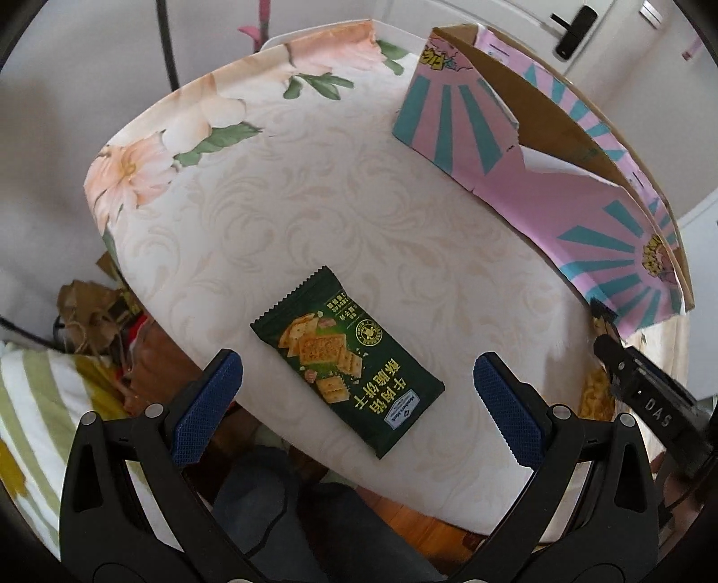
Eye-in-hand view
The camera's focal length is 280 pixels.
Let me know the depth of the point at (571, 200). The point at (571, 200) has a depth from the camera of 5.6in.
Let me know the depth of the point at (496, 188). The point at (496, 188) has a depth from the camera of 7.0in.
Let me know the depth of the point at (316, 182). The point at (316, 182) has a depth from the camera of 6.8in.
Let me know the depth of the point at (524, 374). The point at (524, 374) has a depth from the camera of 5.9in.
